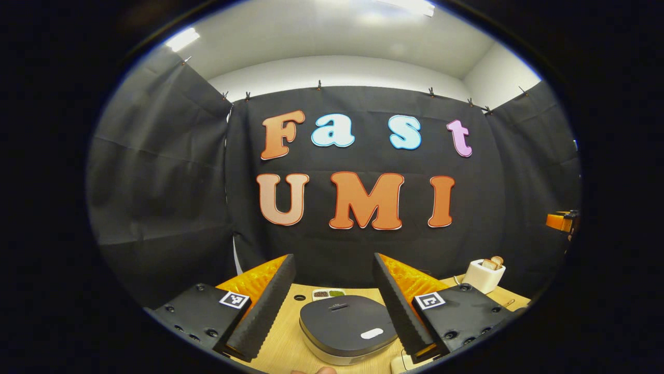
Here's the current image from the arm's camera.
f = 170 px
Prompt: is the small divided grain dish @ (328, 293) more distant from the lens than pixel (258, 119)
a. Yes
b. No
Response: b.

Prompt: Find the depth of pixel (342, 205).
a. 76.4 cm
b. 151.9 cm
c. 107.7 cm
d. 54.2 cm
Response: a.

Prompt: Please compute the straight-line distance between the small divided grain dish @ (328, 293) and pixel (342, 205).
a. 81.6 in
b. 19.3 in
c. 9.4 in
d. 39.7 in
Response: b.

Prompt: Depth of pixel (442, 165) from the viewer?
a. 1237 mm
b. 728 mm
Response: b.

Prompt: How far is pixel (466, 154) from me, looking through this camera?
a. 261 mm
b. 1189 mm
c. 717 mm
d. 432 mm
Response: c.

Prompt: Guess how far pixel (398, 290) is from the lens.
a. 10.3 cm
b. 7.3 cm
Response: b.

